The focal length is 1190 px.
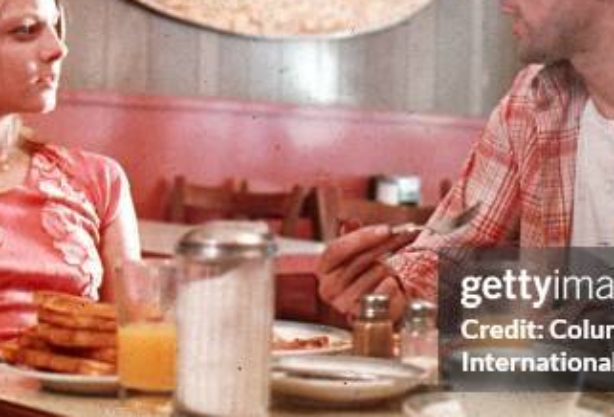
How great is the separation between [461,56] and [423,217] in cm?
210

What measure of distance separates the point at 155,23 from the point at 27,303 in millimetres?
2190

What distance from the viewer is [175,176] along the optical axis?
353cm

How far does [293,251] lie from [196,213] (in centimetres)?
124

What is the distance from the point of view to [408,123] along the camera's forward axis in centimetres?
419

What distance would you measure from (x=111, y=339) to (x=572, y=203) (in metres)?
0.70

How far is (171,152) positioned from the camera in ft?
11.5

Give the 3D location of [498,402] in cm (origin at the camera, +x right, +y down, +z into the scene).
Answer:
(14, 14, 85)

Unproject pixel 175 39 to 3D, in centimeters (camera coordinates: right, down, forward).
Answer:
(-39, -51, 355)

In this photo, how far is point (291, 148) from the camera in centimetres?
382

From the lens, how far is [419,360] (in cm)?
116

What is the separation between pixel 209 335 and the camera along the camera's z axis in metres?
0.86

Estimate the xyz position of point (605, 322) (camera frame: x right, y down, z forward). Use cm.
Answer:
(27, 10, 109)

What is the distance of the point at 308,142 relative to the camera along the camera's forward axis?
12.7 ft

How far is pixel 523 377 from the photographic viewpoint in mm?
870

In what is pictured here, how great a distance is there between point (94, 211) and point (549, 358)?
82 centimetres

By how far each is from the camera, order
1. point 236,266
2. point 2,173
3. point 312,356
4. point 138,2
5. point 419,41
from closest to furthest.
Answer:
point 236,266
point 312,356
point 2,173
point 138,2
point 419,41

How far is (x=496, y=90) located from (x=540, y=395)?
380 cm

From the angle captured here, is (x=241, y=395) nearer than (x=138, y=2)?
Yes

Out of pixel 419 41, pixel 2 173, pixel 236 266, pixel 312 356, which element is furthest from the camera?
pixel 419 41

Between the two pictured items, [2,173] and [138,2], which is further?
[138,2]

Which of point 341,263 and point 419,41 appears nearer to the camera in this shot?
point 341,263

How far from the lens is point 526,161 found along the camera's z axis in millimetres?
1566
